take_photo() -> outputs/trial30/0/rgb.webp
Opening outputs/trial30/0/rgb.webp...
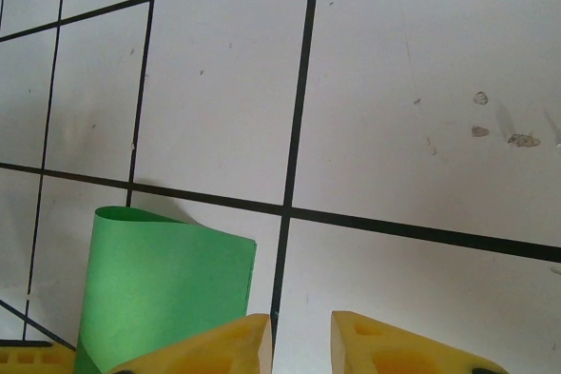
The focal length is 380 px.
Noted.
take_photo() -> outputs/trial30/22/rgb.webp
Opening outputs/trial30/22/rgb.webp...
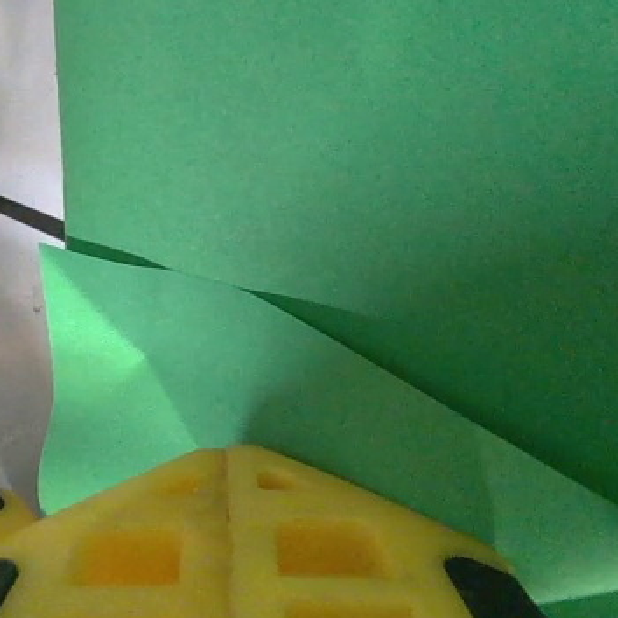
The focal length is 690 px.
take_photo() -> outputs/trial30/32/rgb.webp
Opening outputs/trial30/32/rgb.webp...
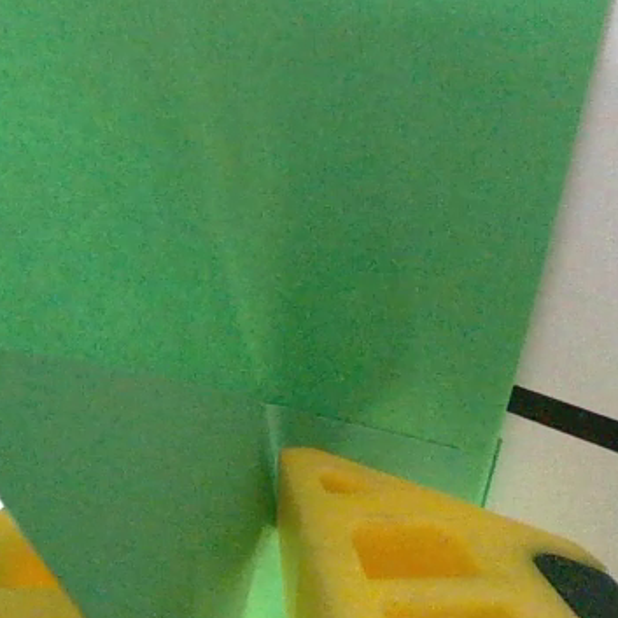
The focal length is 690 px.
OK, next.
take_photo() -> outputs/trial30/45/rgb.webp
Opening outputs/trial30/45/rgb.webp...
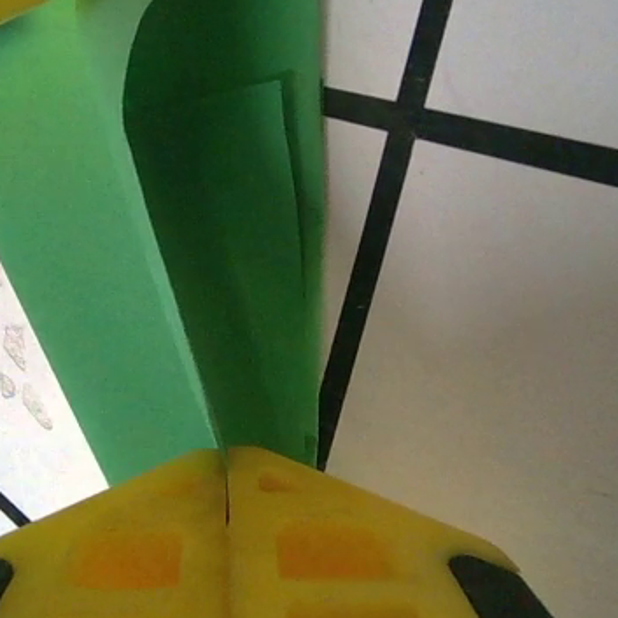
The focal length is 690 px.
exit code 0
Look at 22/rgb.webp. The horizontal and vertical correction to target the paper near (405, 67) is 18mm to the right and 56mm up.
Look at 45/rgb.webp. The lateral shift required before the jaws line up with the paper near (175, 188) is 8mm to the left.
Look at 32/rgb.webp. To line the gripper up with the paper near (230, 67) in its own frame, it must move 49mm up.
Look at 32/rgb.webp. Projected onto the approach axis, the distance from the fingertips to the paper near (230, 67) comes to 33mm.
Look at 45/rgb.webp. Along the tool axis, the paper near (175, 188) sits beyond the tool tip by 30mm.
